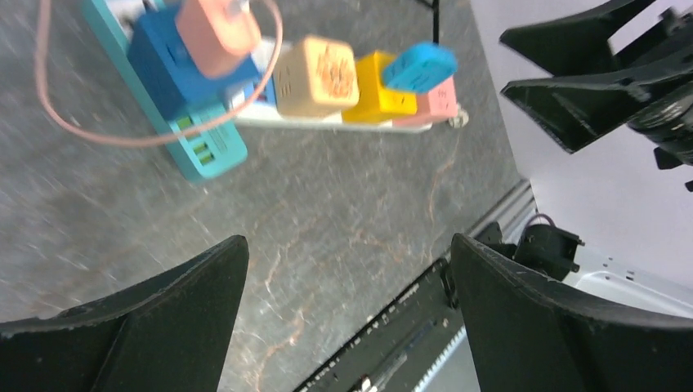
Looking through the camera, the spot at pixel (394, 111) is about 363 mm away.
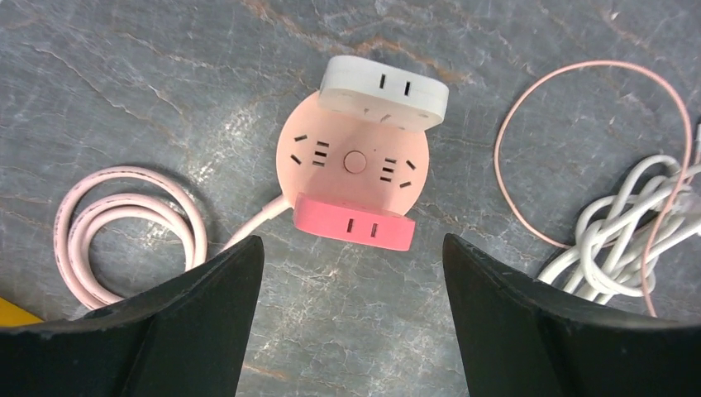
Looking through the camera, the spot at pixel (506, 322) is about 88 mm away.
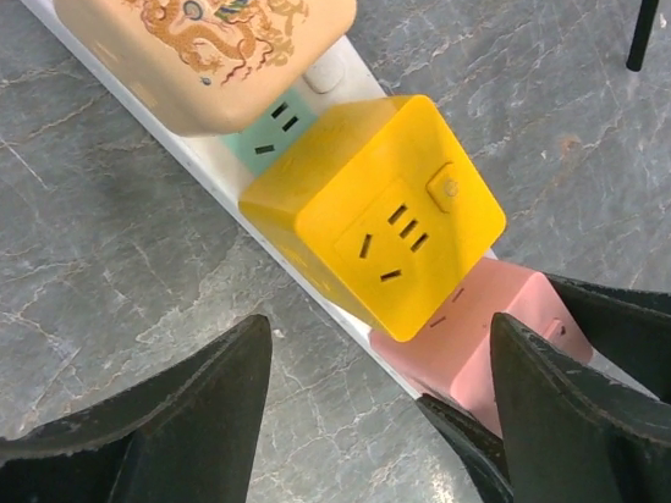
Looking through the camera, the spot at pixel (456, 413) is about 190 mm away.
